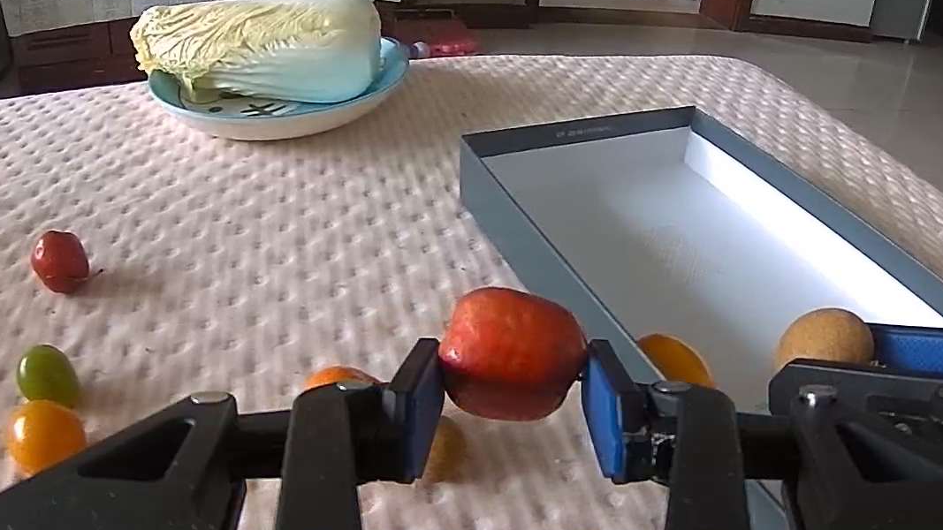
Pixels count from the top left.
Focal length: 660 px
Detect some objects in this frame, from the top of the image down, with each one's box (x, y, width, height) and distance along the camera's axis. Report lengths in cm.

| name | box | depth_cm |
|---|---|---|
| blue plate | [148, 38, 260, 102] | 40.0 |
| brown round fruit | [773, 308, 102, 63] | 14.5 |
| orange fruit | [636, 333, 79, 55] | 24.7 |
| green fruit | [16, 344, 65, 65] | 21.1 |
| orange fruit | [6, 399, 80, 77] | 18.3 |
| brown round fruit | [421, 415, 47, 68] | 21.9 |

